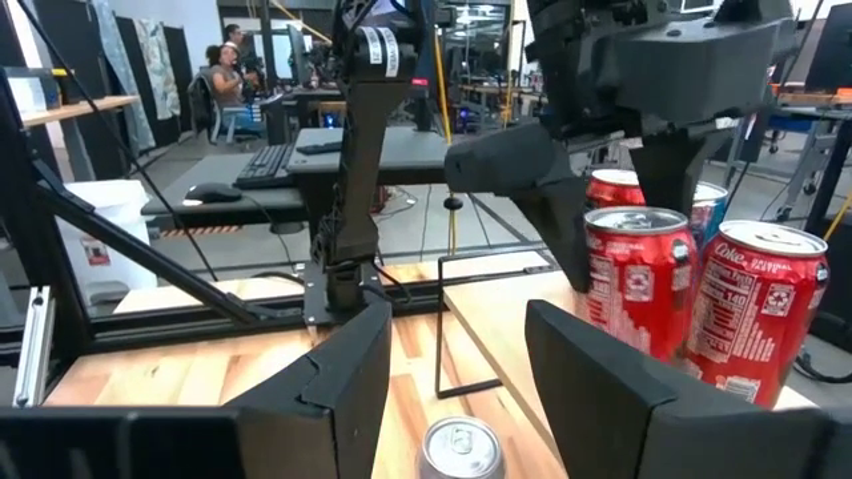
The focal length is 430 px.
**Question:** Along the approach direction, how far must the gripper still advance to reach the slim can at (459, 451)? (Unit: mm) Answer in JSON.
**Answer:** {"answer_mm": 131}

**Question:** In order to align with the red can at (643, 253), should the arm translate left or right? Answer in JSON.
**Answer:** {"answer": "right"}

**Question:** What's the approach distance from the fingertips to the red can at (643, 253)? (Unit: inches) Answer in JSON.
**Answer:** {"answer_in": 5}

